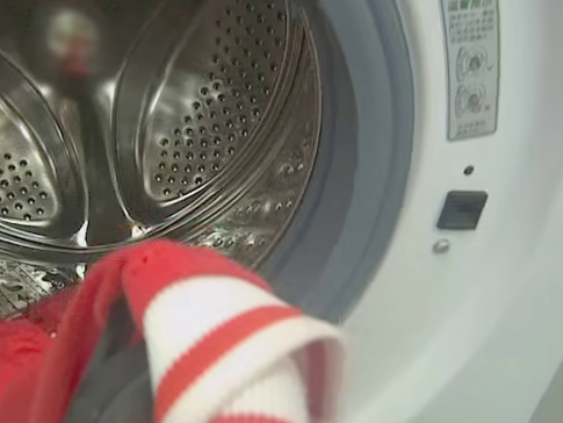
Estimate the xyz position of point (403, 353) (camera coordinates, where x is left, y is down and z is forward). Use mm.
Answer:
(-72, 87, 359)

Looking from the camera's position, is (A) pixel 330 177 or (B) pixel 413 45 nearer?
(B) pixel 413 45

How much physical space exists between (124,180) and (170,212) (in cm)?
6.9

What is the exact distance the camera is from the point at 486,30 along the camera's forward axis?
10.74 inches

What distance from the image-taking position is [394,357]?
35.8 cm

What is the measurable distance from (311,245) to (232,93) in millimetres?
360

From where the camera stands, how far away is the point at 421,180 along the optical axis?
0.996 feet

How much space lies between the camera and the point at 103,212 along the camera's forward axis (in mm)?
667

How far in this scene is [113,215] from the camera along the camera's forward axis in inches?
26.47

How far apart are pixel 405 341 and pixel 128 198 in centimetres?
41.6

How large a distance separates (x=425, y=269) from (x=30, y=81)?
450 millimetres

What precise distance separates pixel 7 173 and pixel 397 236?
480 mm

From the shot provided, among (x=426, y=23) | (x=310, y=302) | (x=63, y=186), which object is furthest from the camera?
(x=63, y=186)

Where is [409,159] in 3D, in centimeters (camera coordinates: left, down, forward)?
(-6.0, -2.5, 29.1)

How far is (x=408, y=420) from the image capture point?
1.179 feet

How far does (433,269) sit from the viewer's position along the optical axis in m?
0.33

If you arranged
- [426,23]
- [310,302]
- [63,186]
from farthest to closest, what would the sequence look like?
[63,186], [310,302], [426,23]

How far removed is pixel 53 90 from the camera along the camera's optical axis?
585 millimetres

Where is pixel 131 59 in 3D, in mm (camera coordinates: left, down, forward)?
(159, -161, 598)

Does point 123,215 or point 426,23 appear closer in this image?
point 426,23

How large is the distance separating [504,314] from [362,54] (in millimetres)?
171

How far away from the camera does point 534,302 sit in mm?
339
